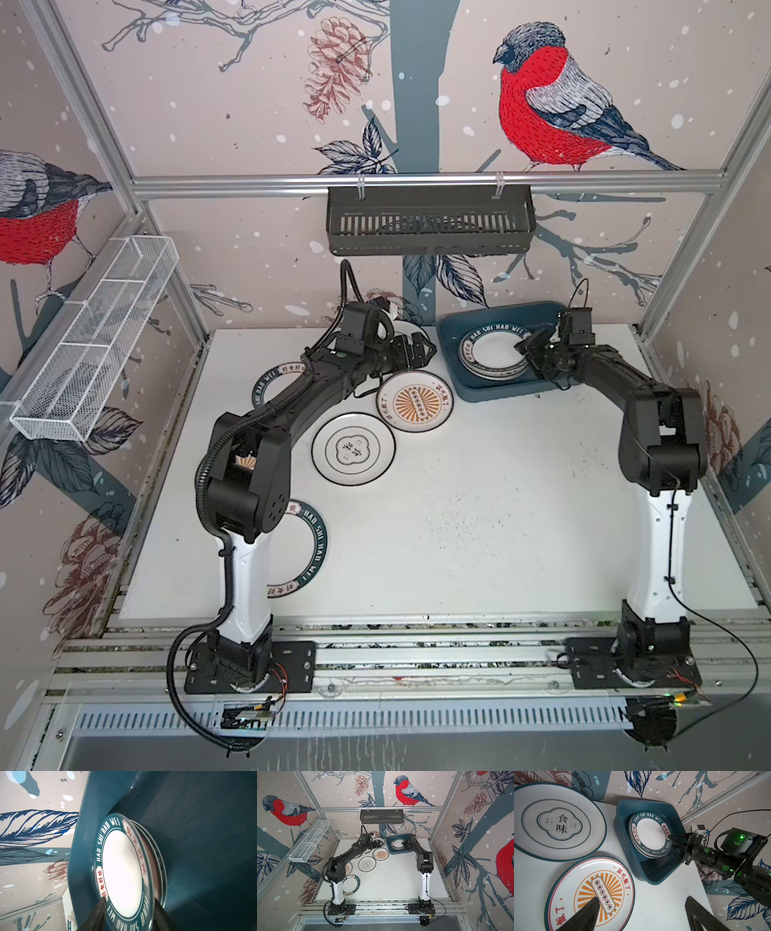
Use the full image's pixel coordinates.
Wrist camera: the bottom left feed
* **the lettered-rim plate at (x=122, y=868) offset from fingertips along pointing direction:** 6.2 cm
